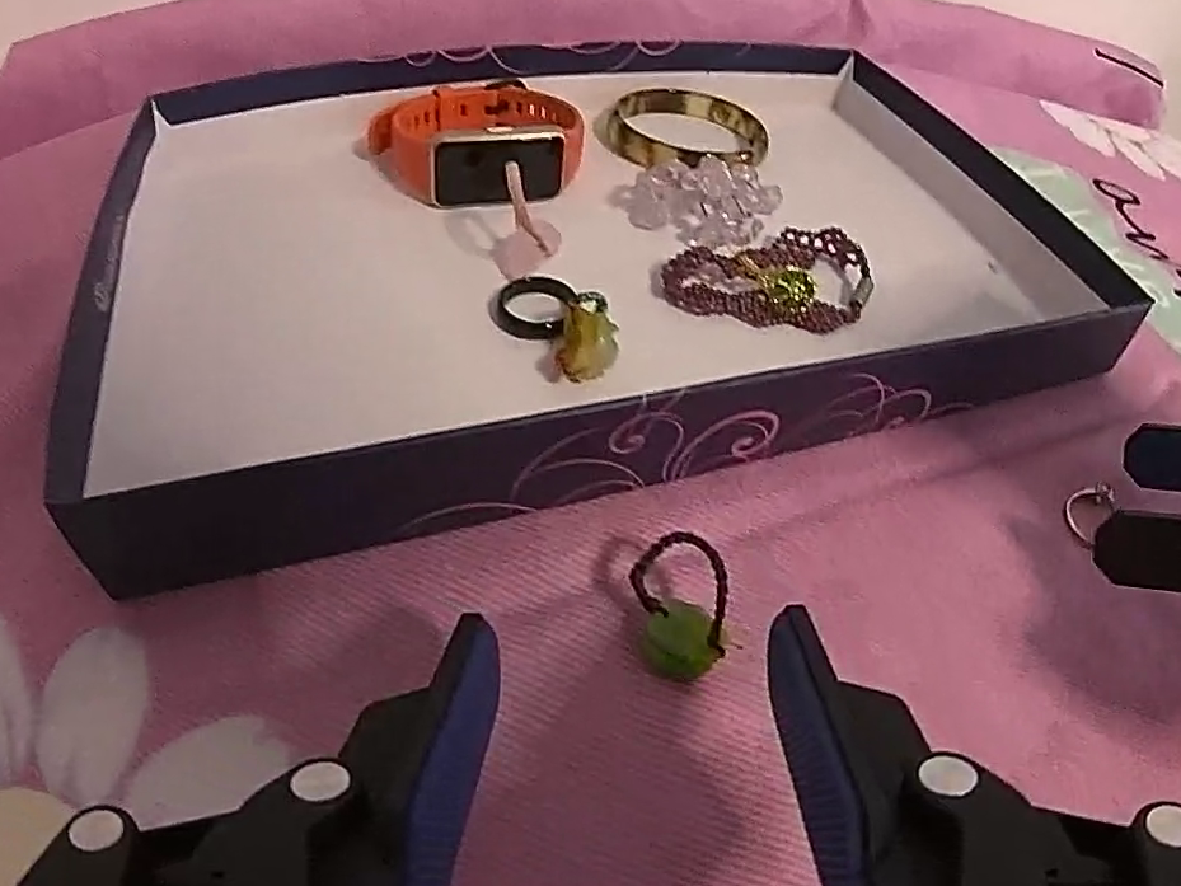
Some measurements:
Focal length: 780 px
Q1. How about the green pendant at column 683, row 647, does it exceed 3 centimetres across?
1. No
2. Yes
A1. 1

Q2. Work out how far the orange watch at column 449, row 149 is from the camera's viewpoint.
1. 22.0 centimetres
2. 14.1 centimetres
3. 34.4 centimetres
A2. 1

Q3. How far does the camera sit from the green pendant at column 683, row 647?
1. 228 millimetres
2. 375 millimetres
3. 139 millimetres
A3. 3

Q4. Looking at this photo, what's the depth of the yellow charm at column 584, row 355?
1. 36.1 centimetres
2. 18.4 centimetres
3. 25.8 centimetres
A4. 2

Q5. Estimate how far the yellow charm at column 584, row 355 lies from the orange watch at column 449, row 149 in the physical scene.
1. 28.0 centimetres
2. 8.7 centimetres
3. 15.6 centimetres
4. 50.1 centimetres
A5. 2

